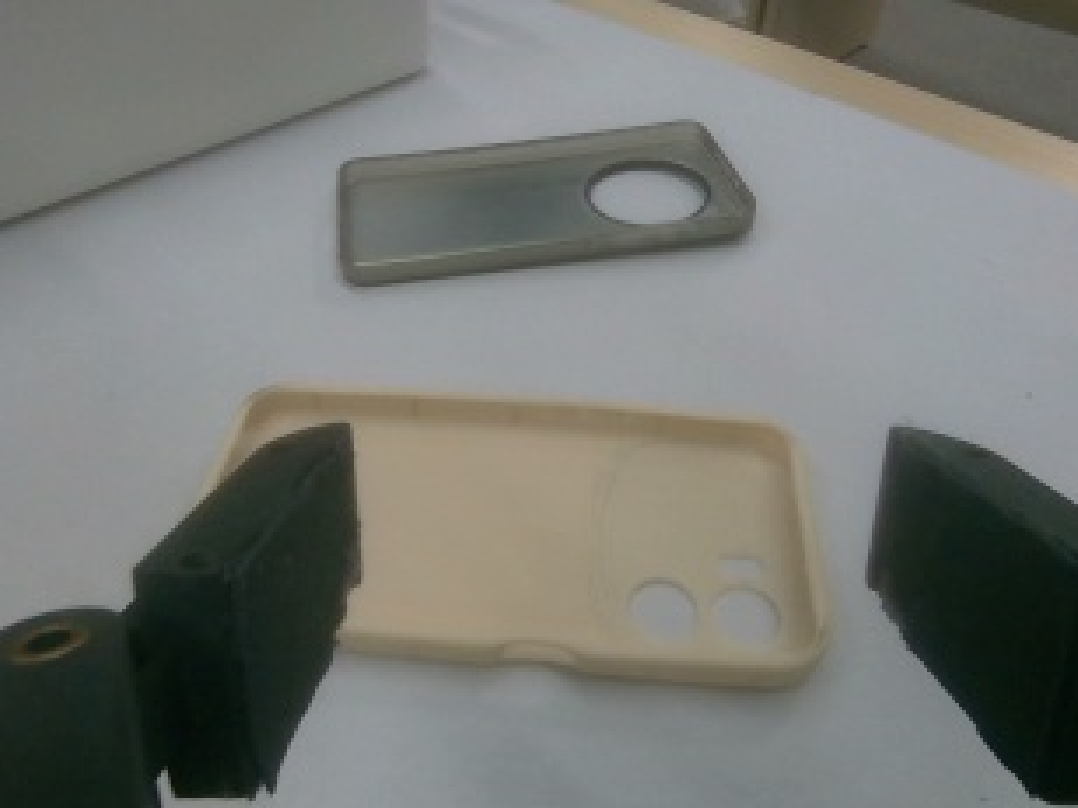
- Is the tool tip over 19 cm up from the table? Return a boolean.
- false
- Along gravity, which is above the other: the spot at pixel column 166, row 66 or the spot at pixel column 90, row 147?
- the spot at pixel column 166, row 66
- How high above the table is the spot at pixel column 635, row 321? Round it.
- around 0 cm
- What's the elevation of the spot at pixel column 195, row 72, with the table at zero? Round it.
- around 4 cm
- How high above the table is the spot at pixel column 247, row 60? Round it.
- around 4 cm
